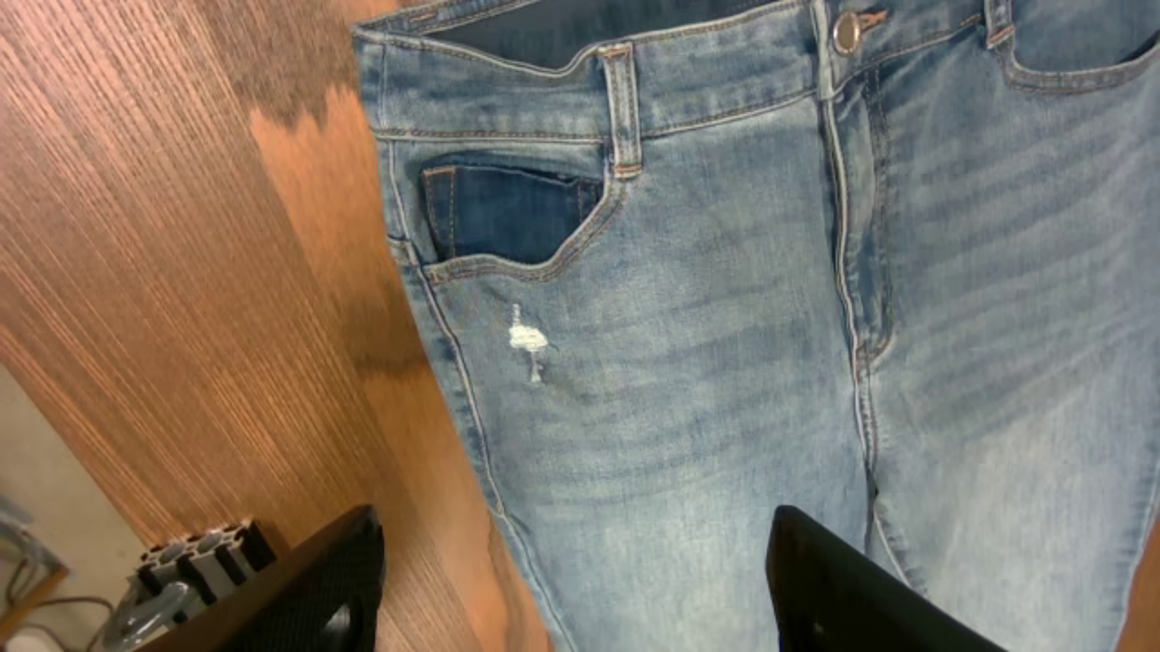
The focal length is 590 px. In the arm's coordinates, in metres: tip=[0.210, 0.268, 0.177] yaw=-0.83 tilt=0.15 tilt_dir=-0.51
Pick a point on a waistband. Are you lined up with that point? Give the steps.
Waistband: pixel (707, 64)
Going straight down, the gripper lands at: (524, 234)
Offset right in the picture ≈ 0.080 m
Offset up in the picture ≈ 0.074 m
Picture right, in the arm's axes = (cos(yaw), sin(yaw)) = (cos(-0.83), sin(-0.83)) = (0.675, -0.738)
Picture up, in the arm's axes = (-sin(yaw), cos(yaw)) = (0.738, 0.675)
Move = offset right × picture right + offset up × picture up = 0.080 × (0.675, -0.738) + 0.074 × (0.738, 0.675) = (0.109, -0.009) m
Goal = tip + move = (0.210, 0.268) + (0.109, -0.009) = (0.319, 0.259) m
Distance to move = √(0.109² + (-0.009)²) = 0.109 m
Lined up (within 0.02 m)? 0.109 ≥ 0.02, so no
